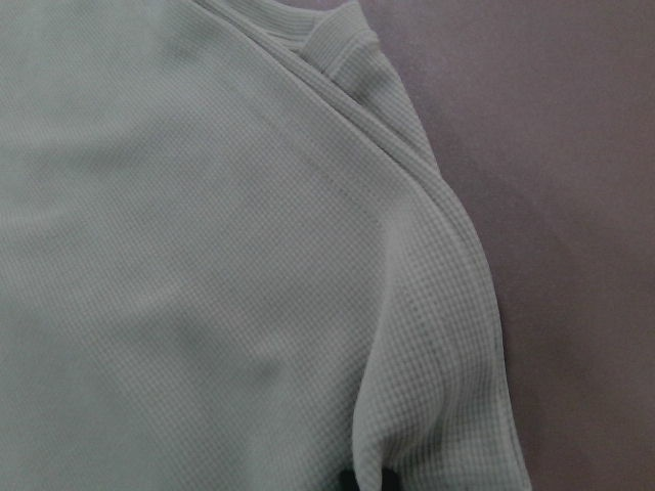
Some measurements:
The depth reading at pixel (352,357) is 17 centimeters.
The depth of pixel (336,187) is 19 centimeters.
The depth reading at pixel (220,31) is 23 centimeters.
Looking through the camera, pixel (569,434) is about 15 centimeters away.
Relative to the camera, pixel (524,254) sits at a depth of 17 centimeters.
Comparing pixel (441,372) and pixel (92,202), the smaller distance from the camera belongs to pixel (441,372).
